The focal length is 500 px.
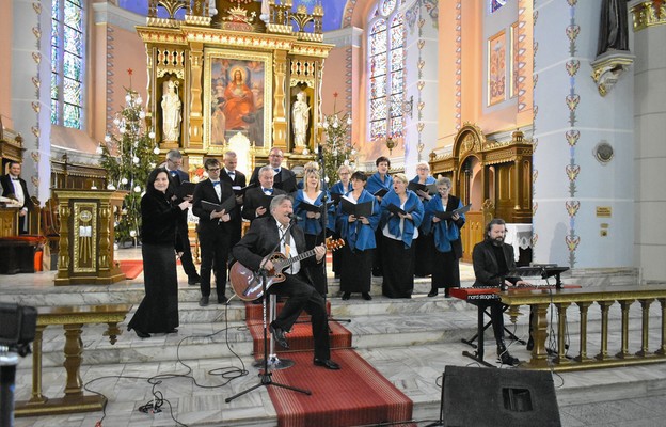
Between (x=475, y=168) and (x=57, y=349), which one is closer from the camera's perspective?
(x=57, y=349)

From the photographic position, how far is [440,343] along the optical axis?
5660 millimetres

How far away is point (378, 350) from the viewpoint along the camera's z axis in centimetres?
536

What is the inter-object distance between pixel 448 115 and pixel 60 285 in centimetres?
1055

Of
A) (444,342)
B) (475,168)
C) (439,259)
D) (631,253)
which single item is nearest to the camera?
(444,342)

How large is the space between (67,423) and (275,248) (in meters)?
2.05

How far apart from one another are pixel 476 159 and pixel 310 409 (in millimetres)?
9433

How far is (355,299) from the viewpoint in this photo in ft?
21.7

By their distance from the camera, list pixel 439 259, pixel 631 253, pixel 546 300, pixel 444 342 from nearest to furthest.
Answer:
1. pixel 546 300
2. pixel 444 342
3. pixel 439 259
4. pixel 631 253

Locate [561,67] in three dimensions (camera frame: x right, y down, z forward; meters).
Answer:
(3.89, -2.48, 8.57)

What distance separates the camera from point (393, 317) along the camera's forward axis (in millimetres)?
6219

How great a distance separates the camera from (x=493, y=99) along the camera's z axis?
12.3 meters

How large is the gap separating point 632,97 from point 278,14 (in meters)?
8.85

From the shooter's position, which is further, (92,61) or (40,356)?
(92,61)

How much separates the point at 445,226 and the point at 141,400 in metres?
4.33

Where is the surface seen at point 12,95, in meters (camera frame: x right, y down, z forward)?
(-6.78, -2.49, 10.66)

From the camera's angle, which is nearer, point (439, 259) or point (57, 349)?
point (57, 349)

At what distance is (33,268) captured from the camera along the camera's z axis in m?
7.66

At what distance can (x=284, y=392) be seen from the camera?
4.07 m

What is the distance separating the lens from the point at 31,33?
1079 centimetres

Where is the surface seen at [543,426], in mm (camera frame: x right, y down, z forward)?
(1206, 1218, 2885)

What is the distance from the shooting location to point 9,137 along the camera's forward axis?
1009 centimetres

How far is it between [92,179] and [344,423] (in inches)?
526
